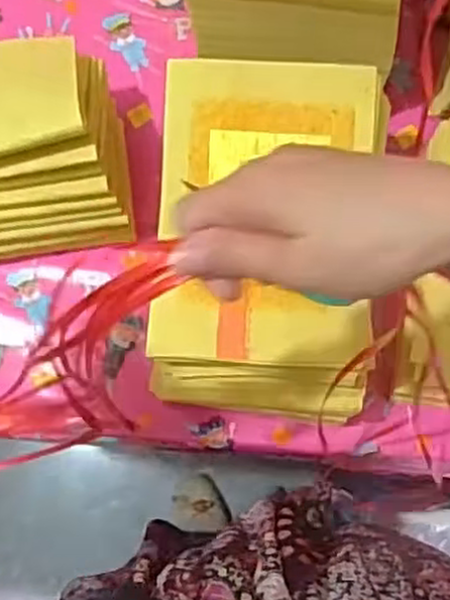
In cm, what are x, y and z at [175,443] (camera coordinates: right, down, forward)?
(-4.5, 13.1, 66.4)

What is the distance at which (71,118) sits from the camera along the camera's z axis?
56.7 centimetres

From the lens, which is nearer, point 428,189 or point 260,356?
point 428,189

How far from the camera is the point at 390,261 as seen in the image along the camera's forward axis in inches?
10.79

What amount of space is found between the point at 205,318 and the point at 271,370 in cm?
6.3

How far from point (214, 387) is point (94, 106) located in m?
0.237

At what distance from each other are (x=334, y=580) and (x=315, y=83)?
36.5 cm

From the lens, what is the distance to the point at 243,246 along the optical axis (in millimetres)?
303

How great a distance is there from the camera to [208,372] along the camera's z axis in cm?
56.3

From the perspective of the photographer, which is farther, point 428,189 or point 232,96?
point 232,96

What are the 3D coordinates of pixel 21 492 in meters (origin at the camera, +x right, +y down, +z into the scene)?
(-0.375, 0.360, 1.358)

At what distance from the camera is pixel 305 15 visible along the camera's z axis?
0.595 m

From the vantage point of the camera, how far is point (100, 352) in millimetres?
654

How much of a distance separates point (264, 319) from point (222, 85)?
0.180 m

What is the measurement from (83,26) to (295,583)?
547 millimetres

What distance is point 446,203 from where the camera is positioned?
0.269 metres

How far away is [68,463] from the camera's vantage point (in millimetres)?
1360

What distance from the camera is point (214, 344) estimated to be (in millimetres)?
538

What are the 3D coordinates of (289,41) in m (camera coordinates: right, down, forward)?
(0.051, -0.196, 0.604)

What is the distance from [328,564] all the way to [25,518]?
1012 mm
